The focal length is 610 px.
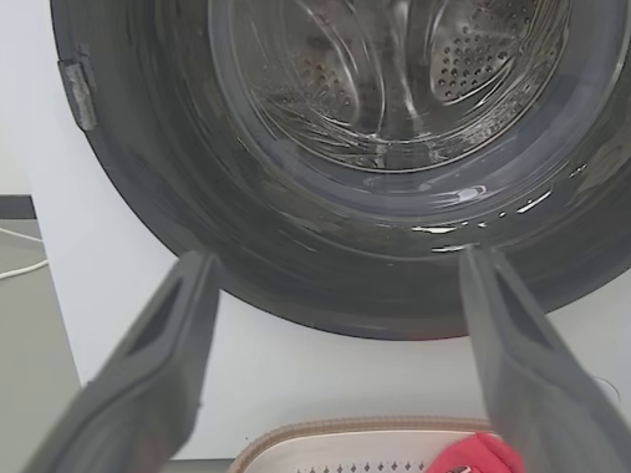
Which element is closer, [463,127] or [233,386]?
[463,127]

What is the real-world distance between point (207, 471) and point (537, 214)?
46.0cm

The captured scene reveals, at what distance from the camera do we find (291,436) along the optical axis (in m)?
0.548

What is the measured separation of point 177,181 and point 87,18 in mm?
125

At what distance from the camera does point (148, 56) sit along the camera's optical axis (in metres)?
0.424

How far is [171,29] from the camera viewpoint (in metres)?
0.423

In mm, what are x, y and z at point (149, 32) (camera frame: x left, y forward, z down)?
(111, 417, -137)

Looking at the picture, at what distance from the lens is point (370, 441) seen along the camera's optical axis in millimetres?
560

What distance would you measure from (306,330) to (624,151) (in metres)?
0.313

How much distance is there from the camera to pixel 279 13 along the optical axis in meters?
0.462

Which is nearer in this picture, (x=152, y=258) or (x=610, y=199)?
(x=610, y=199)

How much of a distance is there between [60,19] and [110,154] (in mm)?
96

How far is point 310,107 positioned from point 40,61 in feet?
0.656

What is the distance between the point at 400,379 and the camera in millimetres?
604

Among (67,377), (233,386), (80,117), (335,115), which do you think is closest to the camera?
(80,117)

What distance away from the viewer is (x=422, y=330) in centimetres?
51.0

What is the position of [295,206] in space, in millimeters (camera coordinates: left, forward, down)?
(16, 497, -25)

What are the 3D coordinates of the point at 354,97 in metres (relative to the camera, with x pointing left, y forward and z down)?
(-0.031, 0.503, -0.115)

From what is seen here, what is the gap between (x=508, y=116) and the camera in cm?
50.8

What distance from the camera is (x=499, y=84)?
496mm

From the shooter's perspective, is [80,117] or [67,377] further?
[67,377]

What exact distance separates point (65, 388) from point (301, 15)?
0.598 metres

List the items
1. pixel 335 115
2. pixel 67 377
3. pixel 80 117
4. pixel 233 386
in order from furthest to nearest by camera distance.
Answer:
pixel 67 377, pixel 233 386, pixel 335 115, pixel 80 117
